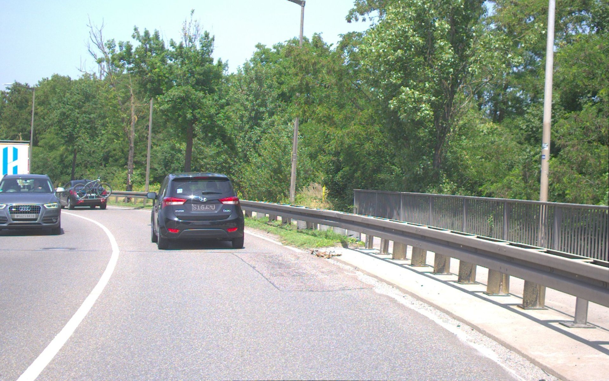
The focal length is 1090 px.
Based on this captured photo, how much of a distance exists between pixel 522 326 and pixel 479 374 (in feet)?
7.31

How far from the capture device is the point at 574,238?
21039 millimetres

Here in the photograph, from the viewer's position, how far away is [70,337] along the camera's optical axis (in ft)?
32.4

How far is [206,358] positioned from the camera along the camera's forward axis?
8757mm

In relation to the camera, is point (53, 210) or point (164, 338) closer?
point (164, 338)

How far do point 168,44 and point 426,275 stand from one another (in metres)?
35.0

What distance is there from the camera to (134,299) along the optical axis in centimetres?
1290

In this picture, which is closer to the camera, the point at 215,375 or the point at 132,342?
the point at 215,375

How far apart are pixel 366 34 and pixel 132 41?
17.1 meters

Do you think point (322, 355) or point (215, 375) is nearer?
point (215, 375)

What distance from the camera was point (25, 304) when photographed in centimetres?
1243

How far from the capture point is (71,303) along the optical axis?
12326 mm

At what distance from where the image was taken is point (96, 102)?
236ft

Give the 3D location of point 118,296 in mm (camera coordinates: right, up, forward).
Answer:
(-2228, -1319, 13189)

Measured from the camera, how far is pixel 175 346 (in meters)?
9.45

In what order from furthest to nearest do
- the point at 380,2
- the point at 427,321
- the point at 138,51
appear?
the point at 138,51 > the point at 380,2 > the point at 427,321

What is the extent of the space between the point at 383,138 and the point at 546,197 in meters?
11.3

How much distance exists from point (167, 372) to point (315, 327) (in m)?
2.61

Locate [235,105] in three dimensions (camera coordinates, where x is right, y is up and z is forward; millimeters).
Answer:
(-3104, 3741, 50660)

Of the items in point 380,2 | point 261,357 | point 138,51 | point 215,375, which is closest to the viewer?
point 215,375

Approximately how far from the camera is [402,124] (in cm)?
2891

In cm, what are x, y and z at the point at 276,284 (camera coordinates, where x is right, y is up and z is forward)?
(-36, -133, 1479)

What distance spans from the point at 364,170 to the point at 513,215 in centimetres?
1651
